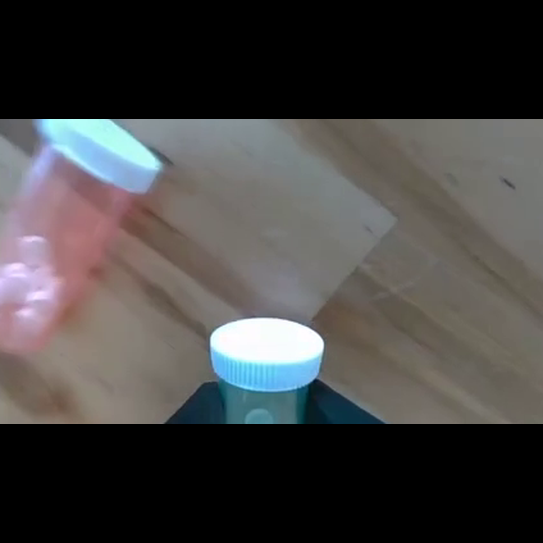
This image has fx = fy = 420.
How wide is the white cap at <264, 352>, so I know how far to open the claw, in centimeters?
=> 2.4 centimetres.
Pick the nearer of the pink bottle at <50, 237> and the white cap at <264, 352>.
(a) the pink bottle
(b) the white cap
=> (b)
